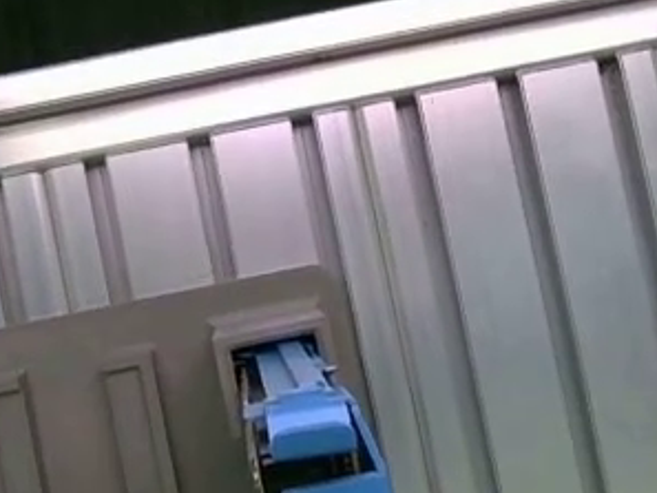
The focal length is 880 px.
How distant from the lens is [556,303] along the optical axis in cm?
34.1

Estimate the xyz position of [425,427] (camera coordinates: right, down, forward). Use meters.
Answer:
(0.036, 0.067, 0.336)

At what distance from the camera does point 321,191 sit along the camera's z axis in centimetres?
33.2

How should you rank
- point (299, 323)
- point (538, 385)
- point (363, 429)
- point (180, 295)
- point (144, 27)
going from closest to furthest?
point (363, 429) < point (299, 323) < point (180, 295) < point (538, 385) < point (144, 27)

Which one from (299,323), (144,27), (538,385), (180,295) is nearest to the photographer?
(299,323)

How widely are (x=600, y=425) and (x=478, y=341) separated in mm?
56

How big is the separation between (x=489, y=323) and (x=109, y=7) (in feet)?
2.994

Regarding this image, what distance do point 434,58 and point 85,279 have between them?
15.6 centimetres

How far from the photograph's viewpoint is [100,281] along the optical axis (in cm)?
32.0

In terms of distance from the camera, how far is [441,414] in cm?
33.6

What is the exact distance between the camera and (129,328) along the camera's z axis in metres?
0.315

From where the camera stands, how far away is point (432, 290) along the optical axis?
336mm

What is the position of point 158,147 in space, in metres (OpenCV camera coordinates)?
(-0.064, -0.037, 0.323)

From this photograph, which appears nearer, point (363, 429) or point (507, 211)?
point (363, 429)

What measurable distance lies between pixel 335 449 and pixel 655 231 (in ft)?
0.701

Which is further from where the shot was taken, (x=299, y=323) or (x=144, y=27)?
(x=144, y=27)

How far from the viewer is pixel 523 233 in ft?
1.106

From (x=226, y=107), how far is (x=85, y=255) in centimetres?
7.6

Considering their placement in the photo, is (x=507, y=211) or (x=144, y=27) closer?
(x=507, y=211)

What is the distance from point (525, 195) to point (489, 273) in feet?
0.108

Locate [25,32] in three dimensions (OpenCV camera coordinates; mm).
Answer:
(-396, -280, 1098)

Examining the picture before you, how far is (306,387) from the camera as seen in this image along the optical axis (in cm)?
20.4

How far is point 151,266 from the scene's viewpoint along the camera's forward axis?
0.323m
